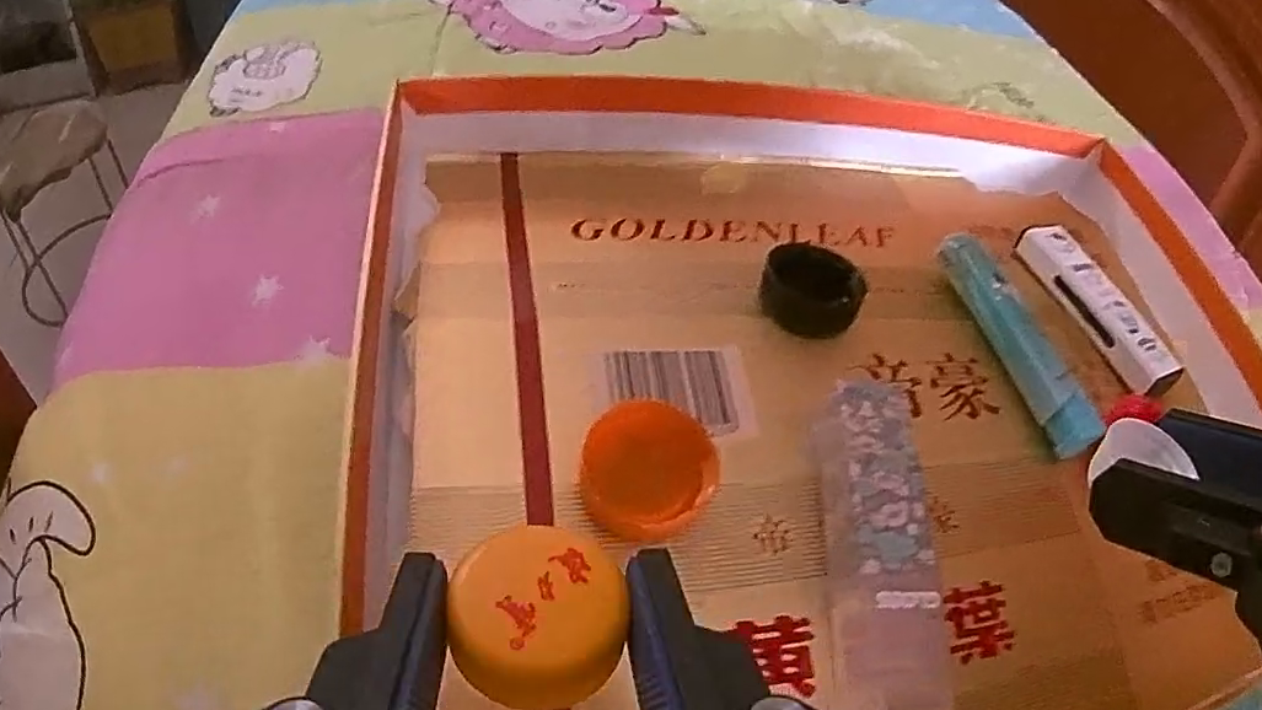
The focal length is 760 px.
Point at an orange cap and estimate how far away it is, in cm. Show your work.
Position in the image: (645, 455)
Edges: (588, 432), (701, 508)
Apparent span = √((701 − 588)² + (508 − 432)²) = 136 px
Physical span ≈ 3.0 cm
Depth = focal length × physical span ÷ apparent span = 760 × 3.0 ÷ 136 = 16.8 cm
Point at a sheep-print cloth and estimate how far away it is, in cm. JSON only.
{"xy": [154, 587], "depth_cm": 15.1}
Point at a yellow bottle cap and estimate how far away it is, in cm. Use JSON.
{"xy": [536, 604], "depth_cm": 11.3}
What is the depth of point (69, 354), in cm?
19.4
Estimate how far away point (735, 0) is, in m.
0.372
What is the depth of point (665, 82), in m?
0.238
